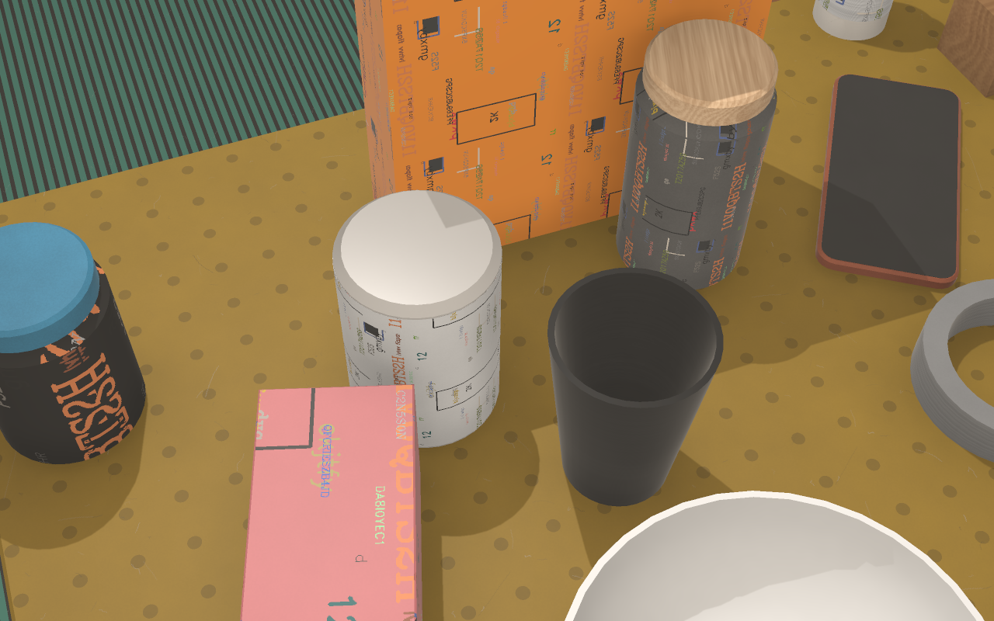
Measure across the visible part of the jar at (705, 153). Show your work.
Real size ≈ 6.5 cm
Endpoints: (629, 135), (760, 167)
Size in pixels = √((760 − 629)² + (167 − 135)²) = 135 px
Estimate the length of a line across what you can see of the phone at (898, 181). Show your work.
Real size ≈ 7.6 cm
Endpoints: (823, 174), (959, 188)
Size in pixels = √((959 − 823)² + (188 − 174)²) = 137 px
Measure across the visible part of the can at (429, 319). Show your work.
Real size ≈ 7.1 cm
Endpoints: (340, 319), (500, 319)
Size in pixels = 500 − 340 = 160 px
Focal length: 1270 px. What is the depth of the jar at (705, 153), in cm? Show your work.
Depth = focal length × real size ÷ size in pixels = 1270 × 6.5 ÷ 135 = 61.1 cm
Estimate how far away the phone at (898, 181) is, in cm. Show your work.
Depth = focal length × real size ÷ size in pixels = 1270 × 7.6 ÷ 137 = 70.5 cm
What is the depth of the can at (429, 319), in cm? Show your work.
Depth = focal length × real size ÷ size in pixels = 1270 × 7.1 ÷ 160 = 56.4 cm
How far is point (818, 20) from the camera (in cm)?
81.5
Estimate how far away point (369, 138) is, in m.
0.669
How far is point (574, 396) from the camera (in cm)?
53.0
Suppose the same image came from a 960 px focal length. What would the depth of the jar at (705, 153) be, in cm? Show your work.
Depth = focal length × real size ÷ size in pixels = 960 × 6.5 ÷ 135 = 46.2 cm
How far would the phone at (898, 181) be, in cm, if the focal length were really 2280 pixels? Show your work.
Depth = focal length × real size ÷ size in pixels = 2280 × 7.6 ÷ 137 = 126.5 cm
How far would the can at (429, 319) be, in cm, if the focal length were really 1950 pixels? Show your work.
Depth = focal length × real size ÷ size in pixels = 1950 × 7.1 ÷ 160 = 86.5 cm
